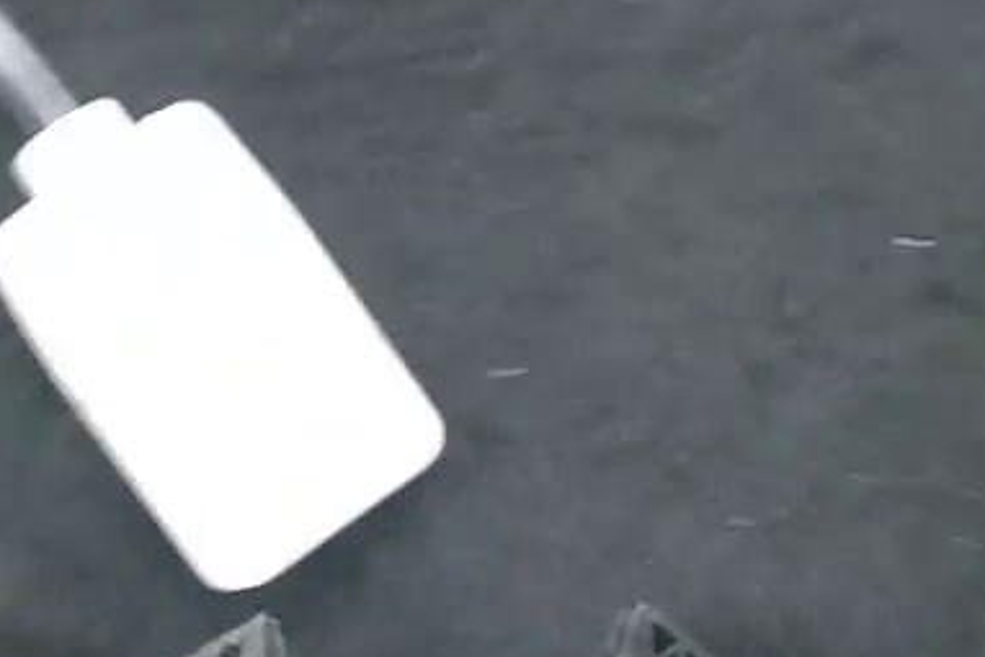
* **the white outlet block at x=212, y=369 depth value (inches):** 5.1
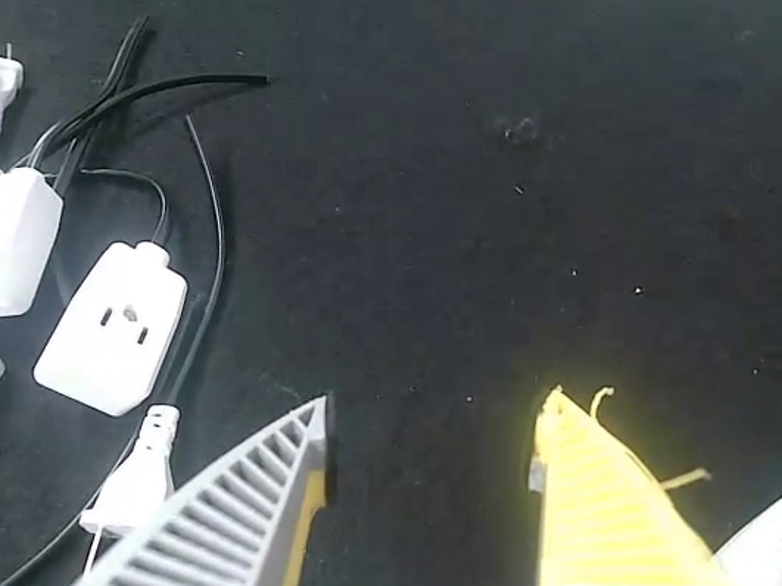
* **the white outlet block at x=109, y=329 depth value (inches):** 7.9
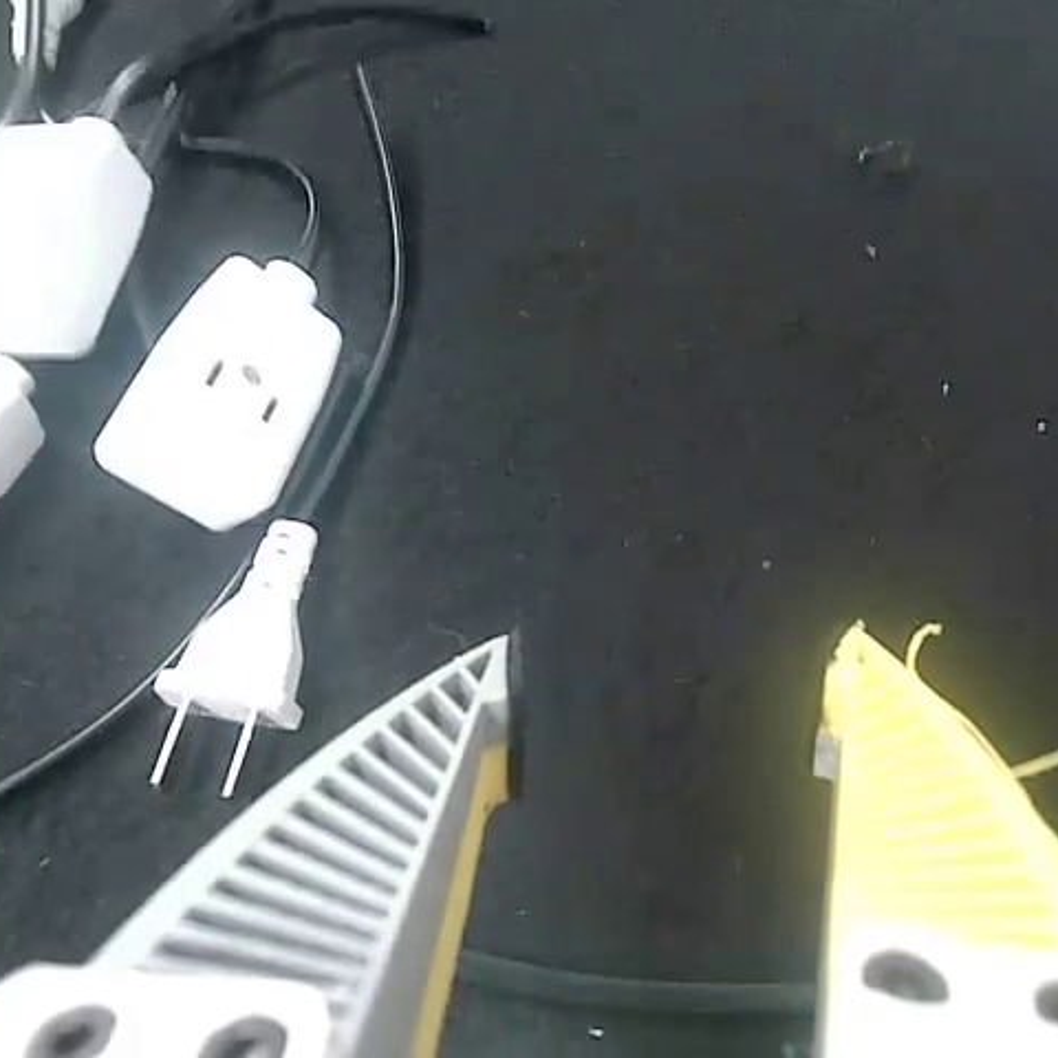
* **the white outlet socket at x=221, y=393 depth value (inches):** 7.5
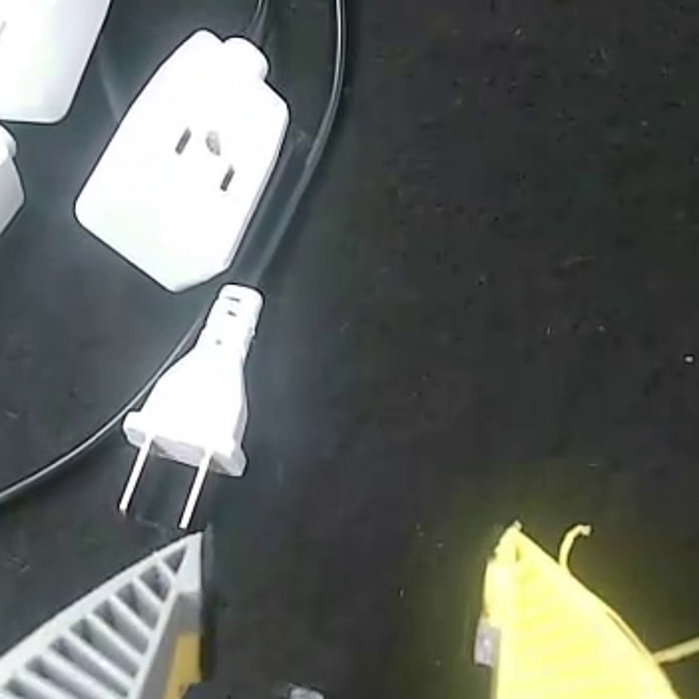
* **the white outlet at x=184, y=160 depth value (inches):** 7.2
